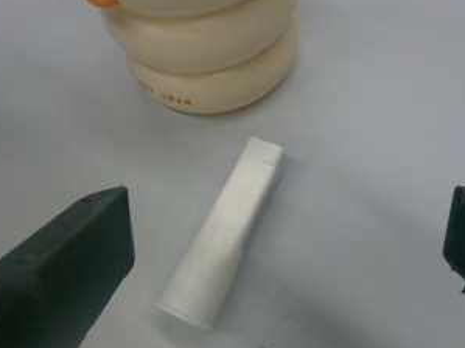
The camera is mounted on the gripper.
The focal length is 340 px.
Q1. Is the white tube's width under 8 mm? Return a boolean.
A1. False

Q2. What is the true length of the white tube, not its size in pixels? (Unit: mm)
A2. 85 mm.

